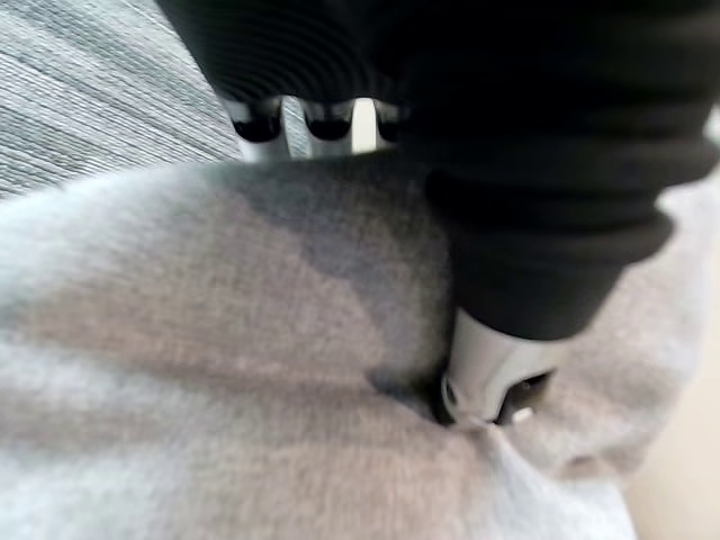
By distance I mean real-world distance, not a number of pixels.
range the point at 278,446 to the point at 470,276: 69 millimeters
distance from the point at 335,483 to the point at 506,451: 52 millimeters
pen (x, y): Not found
